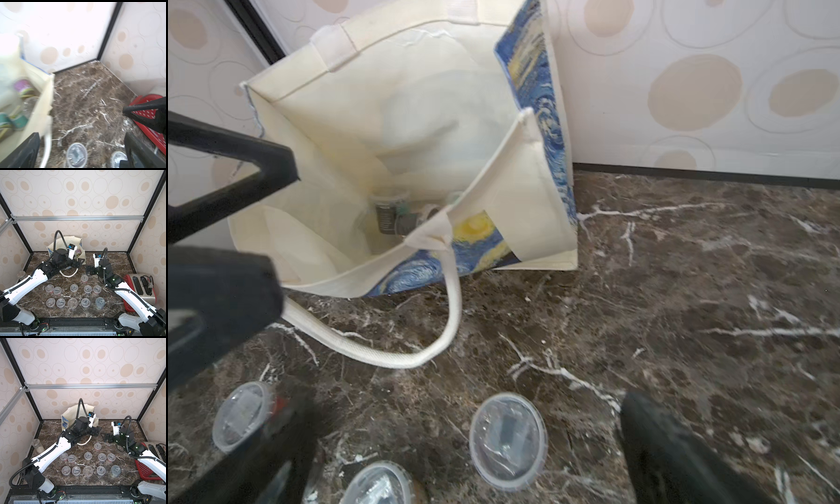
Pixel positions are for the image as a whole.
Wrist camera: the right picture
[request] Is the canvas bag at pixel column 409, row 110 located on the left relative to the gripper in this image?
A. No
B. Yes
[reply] B.
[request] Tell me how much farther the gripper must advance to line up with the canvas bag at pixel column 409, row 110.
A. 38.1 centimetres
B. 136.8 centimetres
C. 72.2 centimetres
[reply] A.
